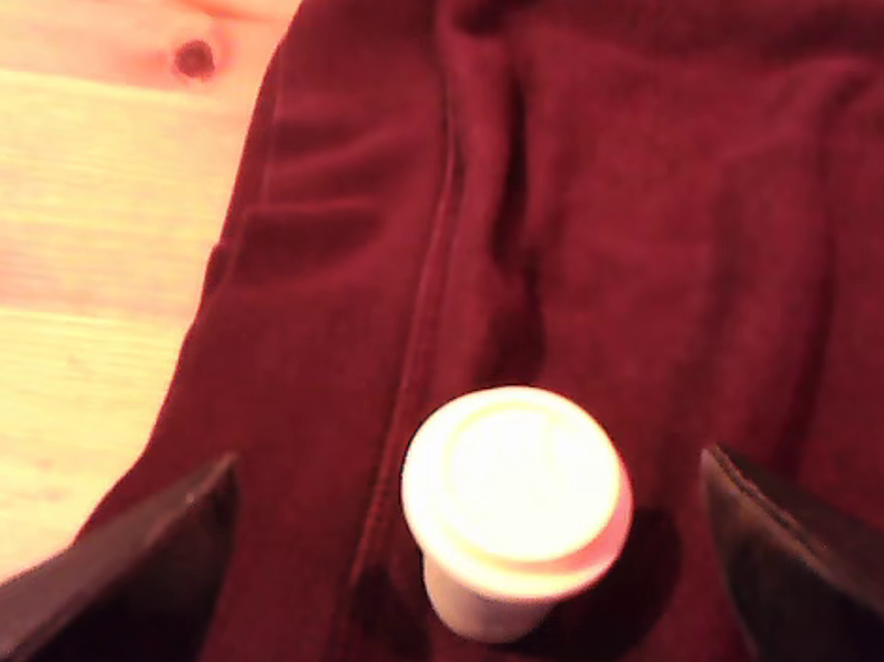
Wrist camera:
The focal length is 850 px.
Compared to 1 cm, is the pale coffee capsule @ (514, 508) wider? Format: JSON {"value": true}
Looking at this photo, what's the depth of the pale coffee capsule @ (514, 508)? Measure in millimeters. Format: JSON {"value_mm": 132}
